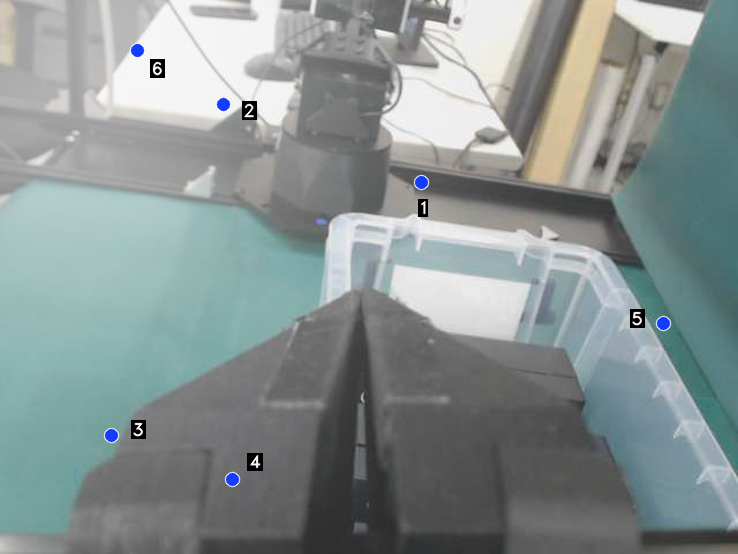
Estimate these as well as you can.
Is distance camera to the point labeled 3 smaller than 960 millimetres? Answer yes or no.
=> Yes.
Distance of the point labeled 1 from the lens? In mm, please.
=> 955 millimetres.
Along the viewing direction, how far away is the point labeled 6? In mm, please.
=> 1300 millimetres.
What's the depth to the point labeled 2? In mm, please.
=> 1134 millimetres.
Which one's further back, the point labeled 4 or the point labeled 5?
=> The point labeled 5.
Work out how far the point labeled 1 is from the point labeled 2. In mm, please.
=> 367 millimetres.
